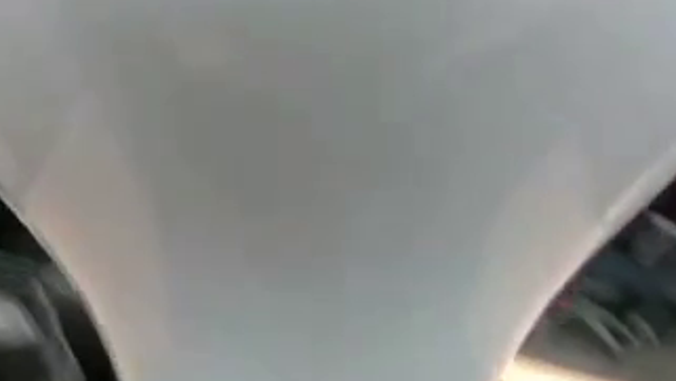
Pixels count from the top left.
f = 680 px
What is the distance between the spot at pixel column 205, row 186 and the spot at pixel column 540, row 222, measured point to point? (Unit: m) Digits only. 0.031
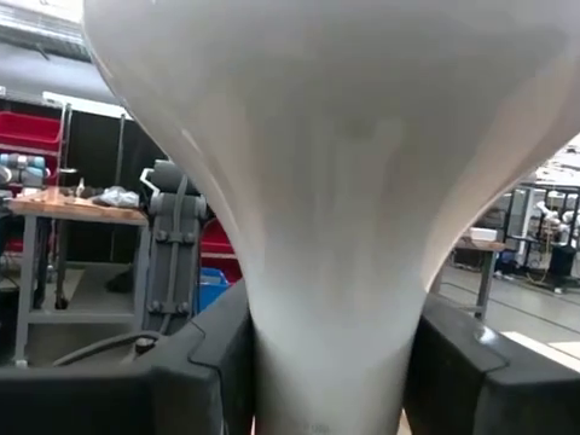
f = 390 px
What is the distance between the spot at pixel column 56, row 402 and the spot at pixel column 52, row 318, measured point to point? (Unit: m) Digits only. 2.340
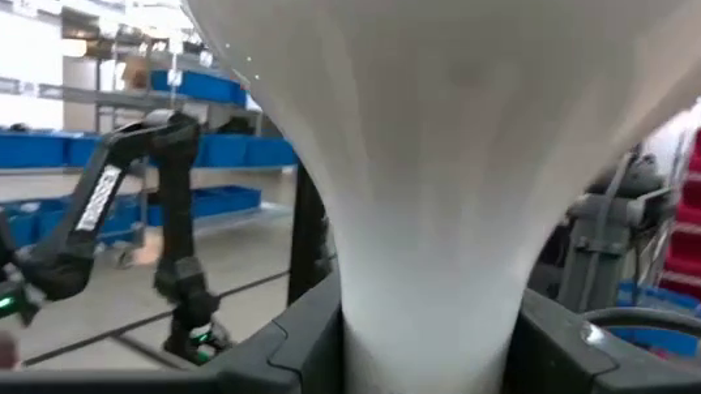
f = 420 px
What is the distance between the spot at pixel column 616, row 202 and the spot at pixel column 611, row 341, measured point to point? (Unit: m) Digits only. 0.324
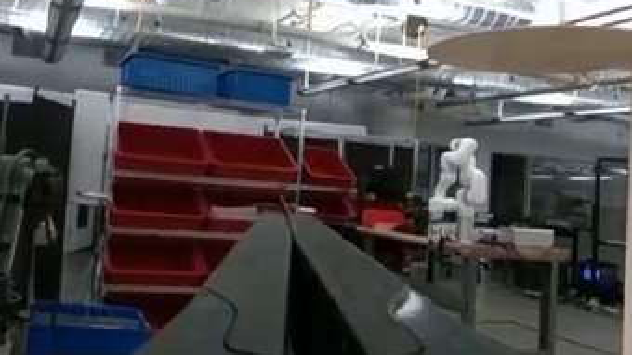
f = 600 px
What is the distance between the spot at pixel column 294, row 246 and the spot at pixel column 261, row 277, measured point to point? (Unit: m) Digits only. 0.014
